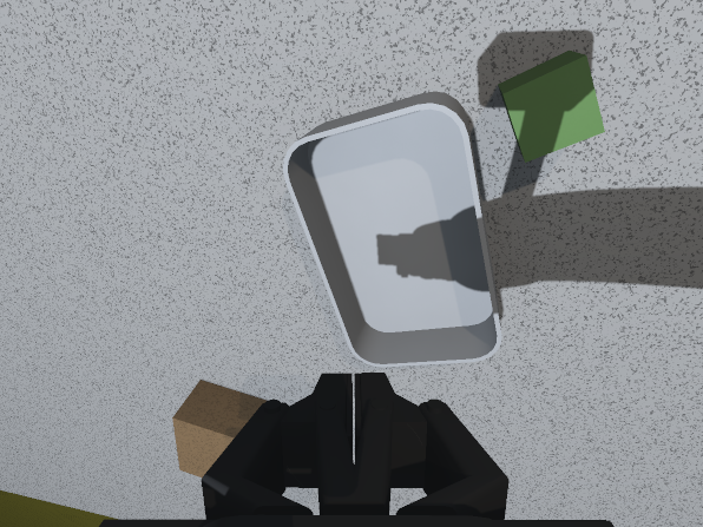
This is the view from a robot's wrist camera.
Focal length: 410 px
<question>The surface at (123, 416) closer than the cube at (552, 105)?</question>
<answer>No.</answer>
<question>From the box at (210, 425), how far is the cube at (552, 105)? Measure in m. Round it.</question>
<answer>Around 0.34 meters.</answer>
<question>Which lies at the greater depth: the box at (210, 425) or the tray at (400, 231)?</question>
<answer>The box.</answer>
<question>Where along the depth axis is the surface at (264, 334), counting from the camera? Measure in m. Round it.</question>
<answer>Around 0.33 meters.</answer>
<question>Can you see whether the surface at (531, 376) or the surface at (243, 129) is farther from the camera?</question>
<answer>The surface at (531, 376).</answer>
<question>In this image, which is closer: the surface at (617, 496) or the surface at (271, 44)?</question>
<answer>The surface at (271, 44).</answer>
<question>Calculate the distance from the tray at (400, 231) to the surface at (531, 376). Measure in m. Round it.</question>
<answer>Around 0.15 meters.</answer>
